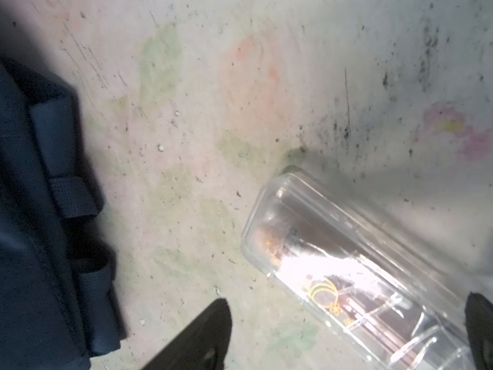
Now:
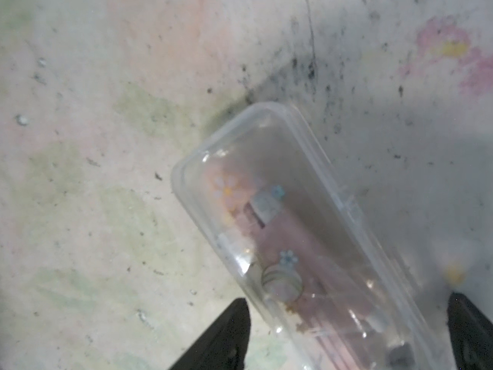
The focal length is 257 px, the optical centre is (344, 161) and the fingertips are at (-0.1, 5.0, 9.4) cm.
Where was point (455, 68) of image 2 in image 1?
[452, 139]
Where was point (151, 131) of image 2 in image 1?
[237, 163]
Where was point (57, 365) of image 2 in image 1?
[159, 316]
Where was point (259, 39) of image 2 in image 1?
[312, 109]
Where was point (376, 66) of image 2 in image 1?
[393, 133]
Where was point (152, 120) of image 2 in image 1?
[238, 156]
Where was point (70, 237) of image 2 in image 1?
[178, 228]
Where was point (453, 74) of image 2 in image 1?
[451, 144]
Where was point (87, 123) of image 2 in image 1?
[198, 153]
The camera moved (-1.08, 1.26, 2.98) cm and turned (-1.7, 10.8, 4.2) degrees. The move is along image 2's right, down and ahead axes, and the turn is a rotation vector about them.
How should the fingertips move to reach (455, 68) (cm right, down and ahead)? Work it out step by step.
Match in image 1: (452, 139)
Lens distortion: small
With the camera's turn undone = (452, 139) rotated by (1.7, -10.8, -4.2) degrees = (397, 127)
Shift in y = 127 - 68 = 59 px
Pixels from centre = 127 - 161 = -34 px
Depth = (focal length * move down - pixels from centre * move ahead) / shift = (257 * 1.26 - (-34) * 2.98) / 59 = (323.82 - (-101.32)) / 59 = 425.14 / 59 = 7.2 cm
Right of the camera = (x - centre x) * depth / focal length = (455 - 344) * 7.2 / 257 = 3.1 cm
Down from the camera = (y - centre y) * depth / focal length = (68 - 161) * 7.2 / 257 = -2.6 cm
Offset = (right, down, depth) - fingertips = (3.1, -2.6, 7.2) - (-0.1, 5.0, 9.4) = (3.2, -7.6, -2.2) cm
Between the fingers? no
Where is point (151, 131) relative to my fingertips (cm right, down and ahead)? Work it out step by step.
Match in image 1: (237, 163)
Lens distortion: small
With the camera's turn undone = (237, 163) rotated by (1.7, -10.8, -4.2) degrees = (175, 166)
Shift in y = 166 - 131 = 35 px
Pixels from centre = 166 - 161 = 5 px
Depth = (focal length * move down - pixels from centre * move ahead) / shift = (257 * 1.26 - 5 * 2.98) / 35 = (323.82 - 14.9) / 35 = 308.92 / 35 = 8.8 cm
Right of the camera = (x - centre x) * depth / focal length = (151 - 344) * 8.8 / 257 = -6.6 cm
Down from the camera = (y - centre y) * depth / focal length = (131 - 161) * 8.8 / 257 = -1.0 cm
Offset = (right, down, depth) - fingertips = (-6.6, -1.0, 8.8) - (-0.1, 5.0, 9.4) = (-6.5, -6.0, -0.6) cm
Between the fingers? no
